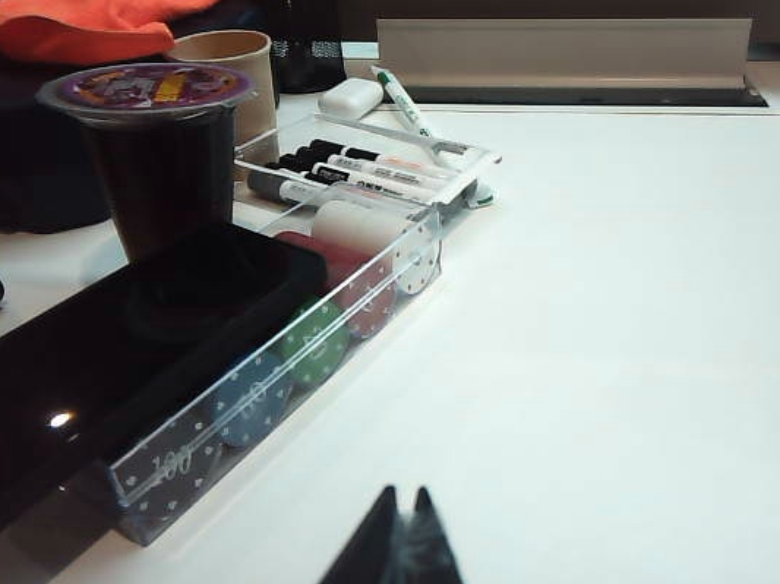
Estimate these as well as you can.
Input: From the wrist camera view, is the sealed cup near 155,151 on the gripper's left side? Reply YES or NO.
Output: YES.
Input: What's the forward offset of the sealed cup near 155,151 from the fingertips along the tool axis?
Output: 21.3 centimetres.
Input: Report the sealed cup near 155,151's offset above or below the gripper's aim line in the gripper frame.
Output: Down 2.7 centimetres.
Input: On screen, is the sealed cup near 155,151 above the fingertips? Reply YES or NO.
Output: YES.
